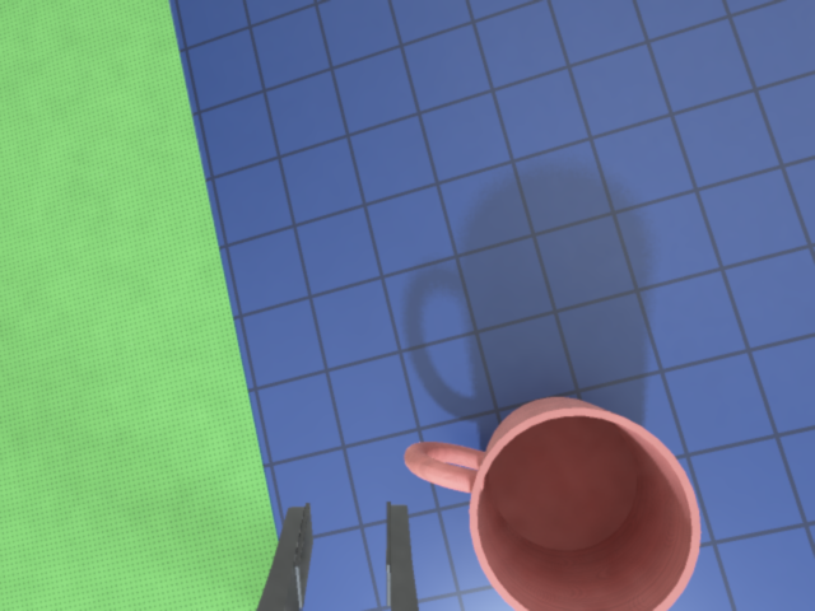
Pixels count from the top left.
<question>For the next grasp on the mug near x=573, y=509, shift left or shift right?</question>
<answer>Right, no doubt.</answer>
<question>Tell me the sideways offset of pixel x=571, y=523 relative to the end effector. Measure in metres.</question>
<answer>About 0.107 m right, I think.</answer>
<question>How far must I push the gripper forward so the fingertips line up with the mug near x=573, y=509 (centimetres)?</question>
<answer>It's 15.9 cm.</answer>
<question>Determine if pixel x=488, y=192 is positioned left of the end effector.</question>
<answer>no</answer>
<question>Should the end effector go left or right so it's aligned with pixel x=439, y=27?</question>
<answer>Right, I think.</answer>
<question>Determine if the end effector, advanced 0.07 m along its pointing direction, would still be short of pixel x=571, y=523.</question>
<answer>yes</answer>
